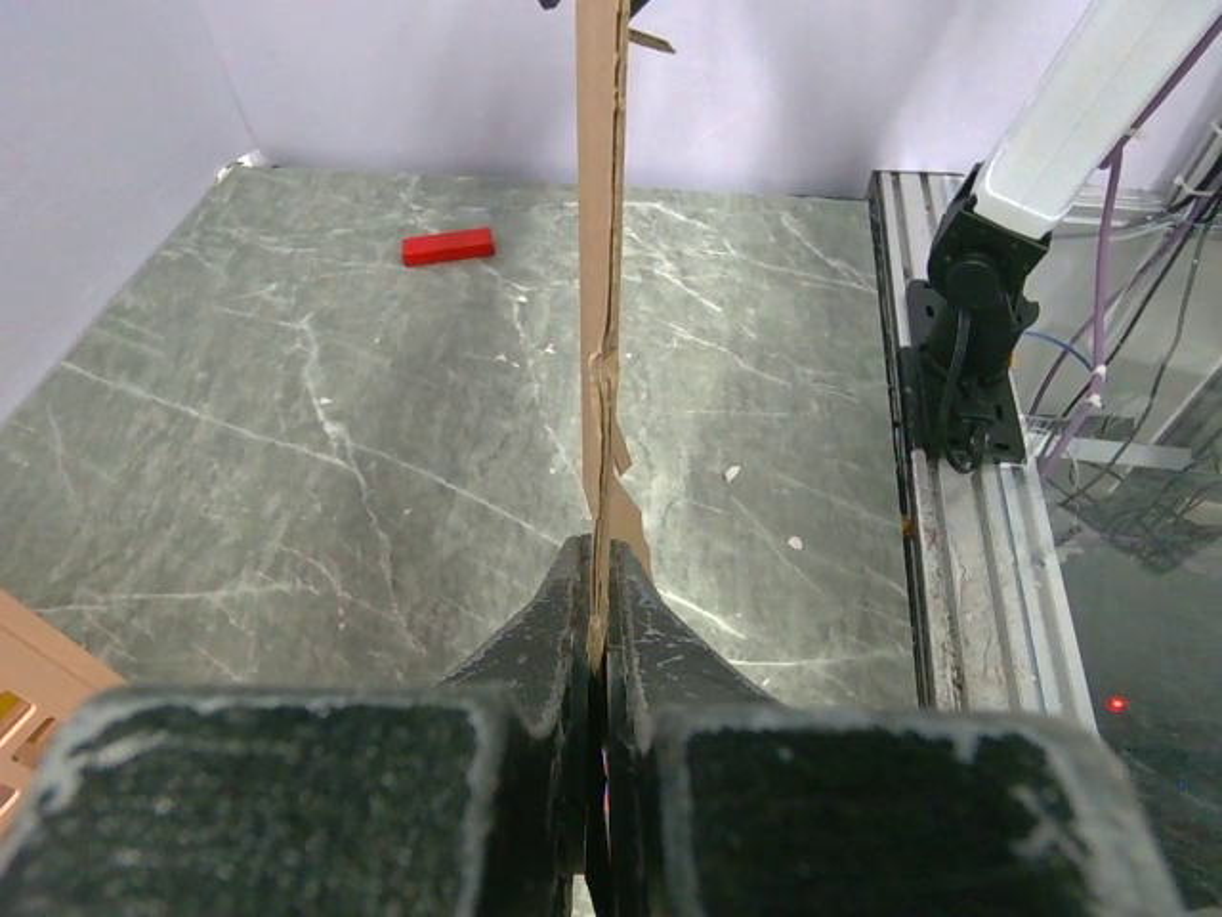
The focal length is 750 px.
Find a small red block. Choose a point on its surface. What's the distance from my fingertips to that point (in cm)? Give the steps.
Where the fingertips would meet: at (615, 558), depth ≈ 14.9 cm
Small red block: at (472, 243), depth ≈ 71.6 cm
Ahead = object depth − fingertip depth = 71.6 − 14.9 = 56.7 cm
Right of the fingertips ≈ -13.2 cm
Down from the fingertips ≈ -22.9 cm
Straight-line distance = √(ahead² + right² + down²) = √(56.7² + (-13.2)² + (-22.9)²) = 62.6 cm
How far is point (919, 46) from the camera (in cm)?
68.9
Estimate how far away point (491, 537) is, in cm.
52.0
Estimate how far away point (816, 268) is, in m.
0.696
